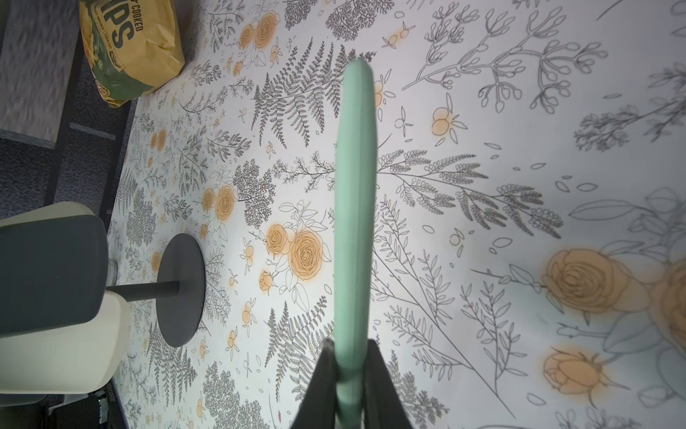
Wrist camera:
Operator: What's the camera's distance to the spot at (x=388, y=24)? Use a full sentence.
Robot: In this image, the depth of the spot at (x=388, y=24) is roughly 7.3 inches.
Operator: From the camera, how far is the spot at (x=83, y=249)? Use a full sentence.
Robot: The spot at (x=83, y=249) has a depth from the camera of 8.3 inches.
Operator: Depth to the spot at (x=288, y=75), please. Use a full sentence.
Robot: The camera is separated from the spot at (x=288, y=75) by 9.7 inches.
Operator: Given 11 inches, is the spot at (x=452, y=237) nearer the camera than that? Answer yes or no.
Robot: yes
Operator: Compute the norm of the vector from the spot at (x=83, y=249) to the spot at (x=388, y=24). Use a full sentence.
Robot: The 3D distance between the spot at (x=83, y=249) and the spot at (x=388, y=24) comes to 12.3 inches.
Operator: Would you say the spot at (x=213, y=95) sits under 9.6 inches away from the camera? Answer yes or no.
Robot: no
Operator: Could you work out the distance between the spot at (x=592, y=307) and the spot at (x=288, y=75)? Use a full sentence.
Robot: Between the spot at (x=592, y=307) and the spot at (x=288, y=75), the distance is 10.9 inches.
